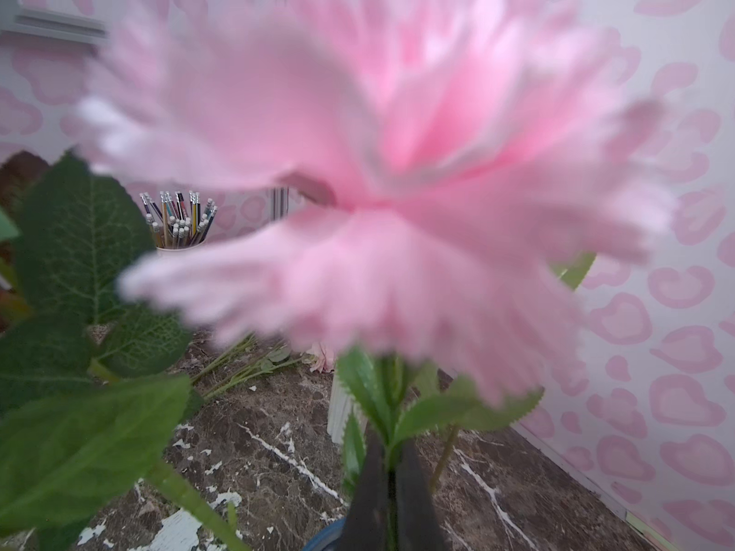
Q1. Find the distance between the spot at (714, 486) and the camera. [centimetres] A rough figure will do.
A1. Its depth is about 38 centimetres.

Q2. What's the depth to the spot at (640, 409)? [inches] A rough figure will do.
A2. It's roughly 16 inches from the lens.

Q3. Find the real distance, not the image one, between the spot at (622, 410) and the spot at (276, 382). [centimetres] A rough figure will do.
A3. Roughly 54 centimetres.

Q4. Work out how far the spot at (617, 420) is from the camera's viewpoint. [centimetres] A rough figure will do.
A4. It's 44 centimetres away.

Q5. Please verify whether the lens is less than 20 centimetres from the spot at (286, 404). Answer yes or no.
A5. no

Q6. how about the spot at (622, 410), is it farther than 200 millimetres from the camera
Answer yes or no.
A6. yes

